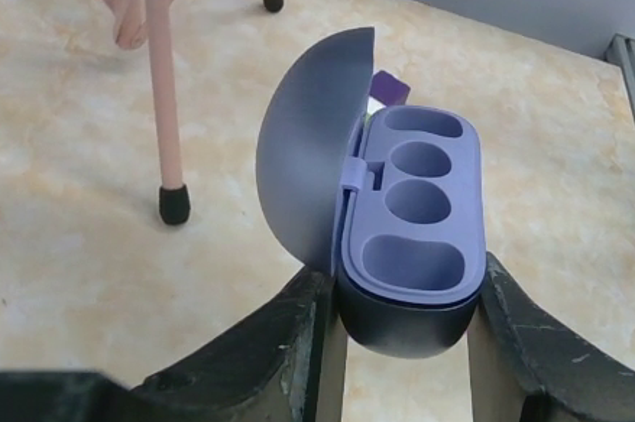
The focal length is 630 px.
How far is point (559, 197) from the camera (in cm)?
55.3
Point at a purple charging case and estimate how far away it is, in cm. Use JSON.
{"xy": [411, 231], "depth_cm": 11.6}
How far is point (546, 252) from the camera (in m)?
0.50
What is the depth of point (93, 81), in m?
0.49
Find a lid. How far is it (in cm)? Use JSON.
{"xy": [304, 159], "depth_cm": 11.7}
